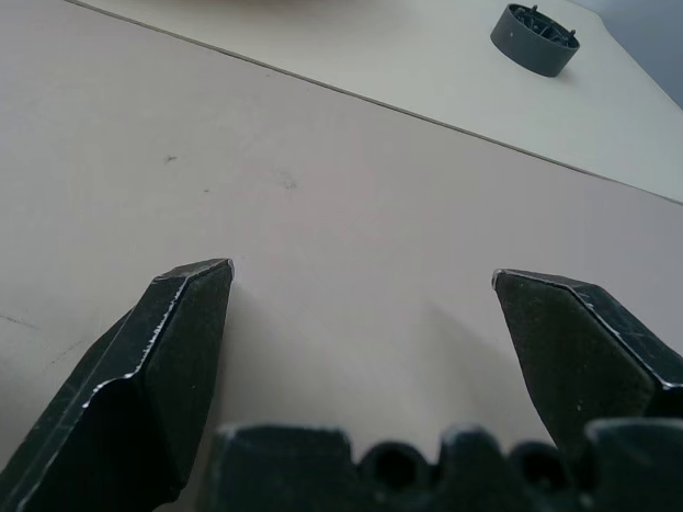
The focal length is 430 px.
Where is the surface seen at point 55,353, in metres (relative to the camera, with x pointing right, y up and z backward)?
(-0.058, -0.020, -0.087)

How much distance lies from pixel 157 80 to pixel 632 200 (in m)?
0.228

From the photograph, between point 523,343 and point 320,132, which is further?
point 320,132

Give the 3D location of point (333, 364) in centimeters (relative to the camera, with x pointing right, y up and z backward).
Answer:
(-0.2, -2.7, -10.7)

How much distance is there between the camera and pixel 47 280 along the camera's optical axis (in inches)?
3.80

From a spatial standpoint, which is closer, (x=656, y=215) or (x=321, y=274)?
(x=321, y=274)

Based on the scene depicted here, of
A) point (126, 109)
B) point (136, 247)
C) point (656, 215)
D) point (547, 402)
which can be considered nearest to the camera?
point (547, 402)

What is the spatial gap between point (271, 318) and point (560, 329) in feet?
0.211

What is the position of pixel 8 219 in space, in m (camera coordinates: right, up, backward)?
(-0.080, 0.009, -0.102)

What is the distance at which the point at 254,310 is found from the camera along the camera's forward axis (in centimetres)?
10.8

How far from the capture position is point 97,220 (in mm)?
111

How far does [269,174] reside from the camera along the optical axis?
14.4cm

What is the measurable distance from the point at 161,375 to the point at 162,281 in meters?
0.018

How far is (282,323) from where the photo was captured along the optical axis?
109mm

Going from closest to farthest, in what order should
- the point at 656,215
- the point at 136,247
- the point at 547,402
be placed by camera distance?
the point at 547,402 < the point at 136,247 < the point at 656,215

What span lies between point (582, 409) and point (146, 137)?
136 millimetres

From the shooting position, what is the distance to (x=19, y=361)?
8.4 centimetres

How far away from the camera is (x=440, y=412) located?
10.8 cm

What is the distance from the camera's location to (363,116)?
0.618ft

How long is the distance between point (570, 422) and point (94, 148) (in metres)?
0.137

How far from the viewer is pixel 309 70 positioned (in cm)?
19.7

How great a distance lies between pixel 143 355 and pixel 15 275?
5.9cm

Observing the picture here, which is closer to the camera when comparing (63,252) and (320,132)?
(63,252)
